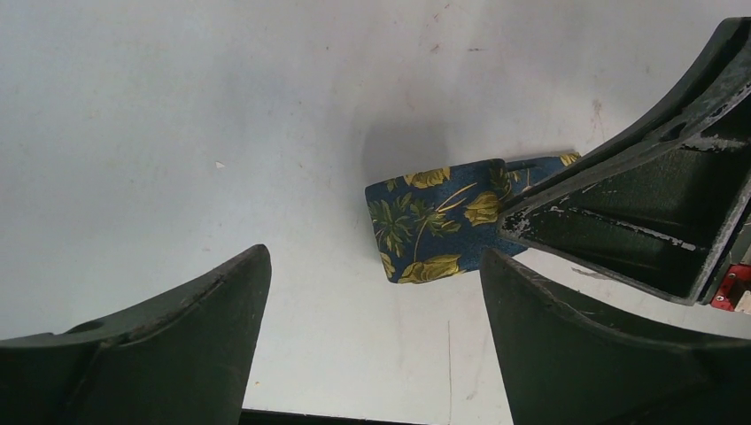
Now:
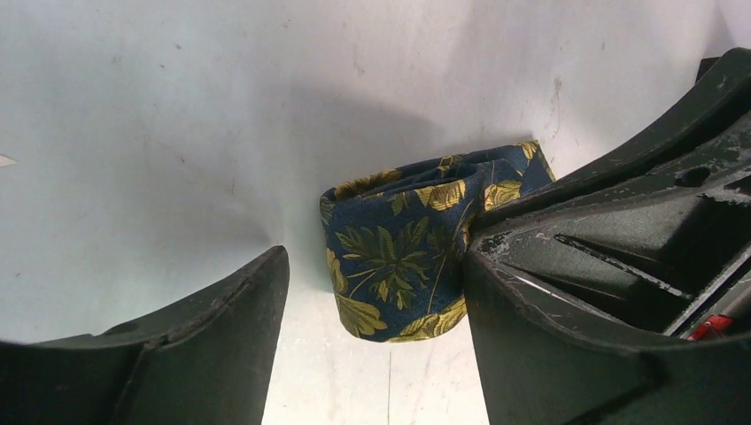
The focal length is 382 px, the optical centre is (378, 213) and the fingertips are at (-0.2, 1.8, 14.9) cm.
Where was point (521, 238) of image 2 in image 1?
[537, 213]
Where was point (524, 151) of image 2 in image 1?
[562, 161]
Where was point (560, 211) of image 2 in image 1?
[566, 183]
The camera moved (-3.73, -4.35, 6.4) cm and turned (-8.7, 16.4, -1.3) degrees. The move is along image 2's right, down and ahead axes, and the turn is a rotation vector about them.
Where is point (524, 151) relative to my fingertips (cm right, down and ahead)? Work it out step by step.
Match in image 1: (562, 161)
Lens distortion: small
Without the rotation = (562, 161) rotated by (8.7, -16.4, 1.3) degrees = (446, 110)
Parallax in x = 446 - 524 = -78 px
Pixels from centre = 446 - 378 = 68 px
Depth = (focal length * move right - pixels from centre * move ahead) / parallax = (382 * (-3.73) - 68 * 6.4) / (-78) = (-1424.86 - 435.2) / (-78) = -1860.06 / (-78) = 23.8 cm
Right of the camera = (x - centre x) * depth / focal length = (524 - 378) * 23.8 / 382 = 9.1 cm
Down from the camera = (y - centre y) * depth / focal length = (151 - 213) * 23.8 / 382 = -3.9 cm
From the fingertips = (right, down, depth) - fingertips = (9.1, -3.9, 23.8) - (-0.2, 1.8, 14.9) = (9.3, -5.7, 8.9) cm
Between the fingers? no
